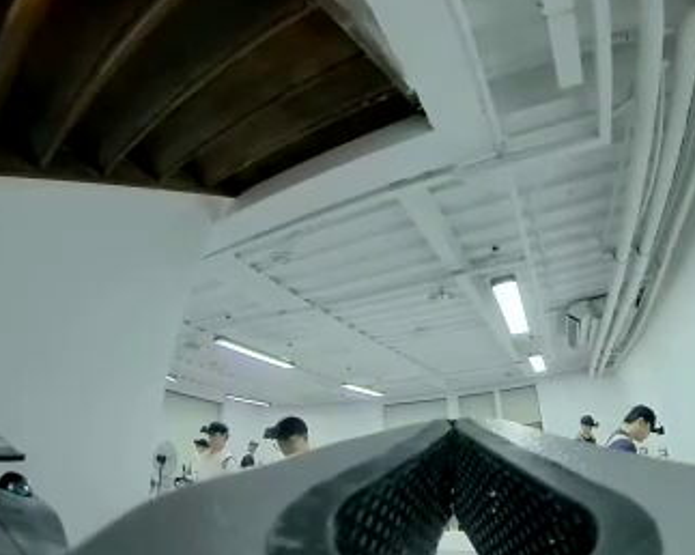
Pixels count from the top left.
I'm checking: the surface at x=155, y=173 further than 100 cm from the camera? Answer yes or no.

yes

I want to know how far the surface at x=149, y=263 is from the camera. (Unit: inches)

61.5 in

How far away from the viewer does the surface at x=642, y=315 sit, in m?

2.407 m

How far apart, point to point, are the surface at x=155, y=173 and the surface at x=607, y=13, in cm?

194.2 cm

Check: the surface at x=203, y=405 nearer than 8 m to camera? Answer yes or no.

yes

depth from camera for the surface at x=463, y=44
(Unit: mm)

919 mm

